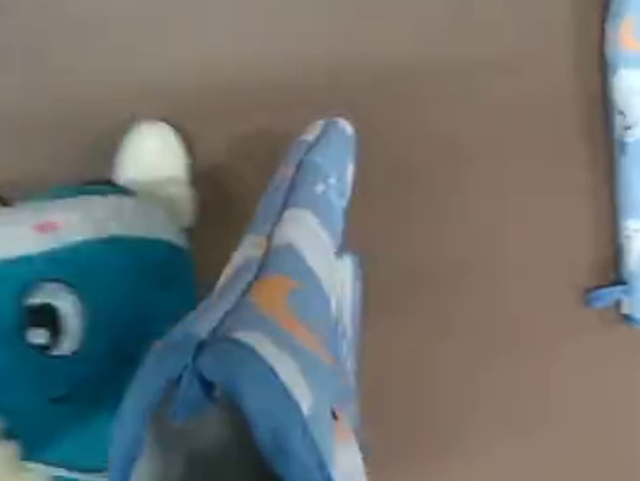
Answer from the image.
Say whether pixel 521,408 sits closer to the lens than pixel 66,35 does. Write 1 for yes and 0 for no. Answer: 0
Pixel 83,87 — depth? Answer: The camera is 39.5cm from pixel 83,87.
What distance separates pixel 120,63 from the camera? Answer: The camera is 39.4cm from pixel 120,63.
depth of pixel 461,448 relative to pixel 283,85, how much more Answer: Something like 10.1cm.
